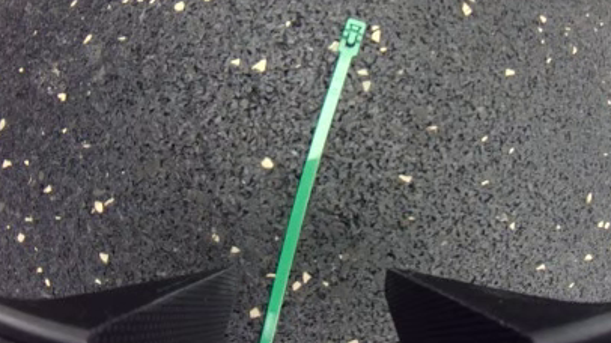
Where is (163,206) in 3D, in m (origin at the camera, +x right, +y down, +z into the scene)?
(-0.057, 0.014, 0.129)

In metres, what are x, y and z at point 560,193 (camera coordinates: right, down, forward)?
(0.125, 0.009, 0.134)

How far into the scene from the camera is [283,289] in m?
0.128

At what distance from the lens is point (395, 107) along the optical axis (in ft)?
0.438

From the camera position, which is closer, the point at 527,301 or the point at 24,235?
the point at 527,301

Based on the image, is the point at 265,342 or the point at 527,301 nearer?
the point at 527,301

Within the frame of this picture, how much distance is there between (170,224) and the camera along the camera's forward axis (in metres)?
0.129

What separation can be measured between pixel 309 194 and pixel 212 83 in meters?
0.059

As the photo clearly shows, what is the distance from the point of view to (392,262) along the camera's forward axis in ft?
0.426

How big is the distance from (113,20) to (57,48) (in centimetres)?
3.5

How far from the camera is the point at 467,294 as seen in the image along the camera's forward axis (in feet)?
0.233

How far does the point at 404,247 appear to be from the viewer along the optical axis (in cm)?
13.0

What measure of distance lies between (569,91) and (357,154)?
124 millimetres

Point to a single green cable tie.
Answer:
(306,190)

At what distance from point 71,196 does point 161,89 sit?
0.210 feet

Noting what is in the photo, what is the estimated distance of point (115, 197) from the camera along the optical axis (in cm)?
12.9

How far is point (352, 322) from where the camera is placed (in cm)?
12.8
